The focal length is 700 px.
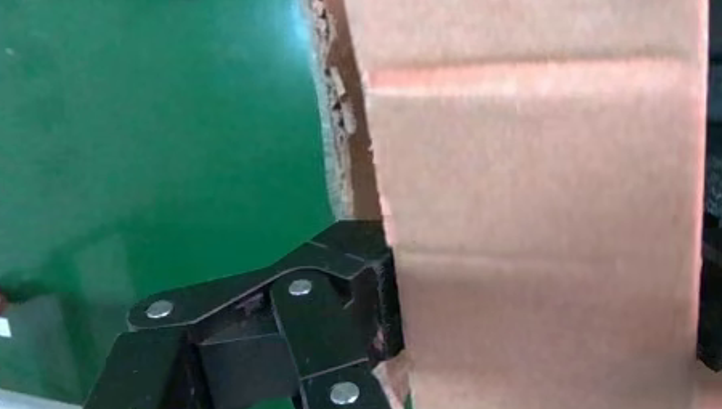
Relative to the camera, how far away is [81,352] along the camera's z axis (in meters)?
1.94

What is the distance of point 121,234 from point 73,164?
0.604 feet

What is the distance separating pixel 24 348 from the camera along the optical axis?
6.661 ft

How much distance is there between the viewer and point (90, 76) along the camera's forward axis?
59.74 inches

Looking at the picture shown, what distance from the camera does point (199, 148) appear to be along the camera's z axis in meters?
1.47

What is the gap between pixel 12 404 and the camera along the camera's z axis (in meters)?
1.33

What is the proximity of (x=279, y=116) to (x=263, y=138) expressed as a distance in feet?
0.21

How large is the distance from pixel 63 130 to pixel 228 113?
0.44 m

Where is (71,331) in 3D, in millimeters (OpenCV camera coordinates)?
(-713, 316, 1913)

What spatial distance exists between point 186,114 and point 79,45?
26.7cm

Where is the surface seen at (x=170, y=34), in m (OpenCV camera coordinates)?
(-0.352, -0.323, 1.384)

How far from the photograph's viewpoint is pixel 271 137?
4.521 ft

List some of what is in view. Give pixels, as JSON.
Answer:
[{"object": "small box", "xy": [530, 98]}]

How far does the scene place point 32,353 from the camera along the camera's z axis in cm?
202.6

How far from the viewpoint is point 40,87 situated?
5.231 feet
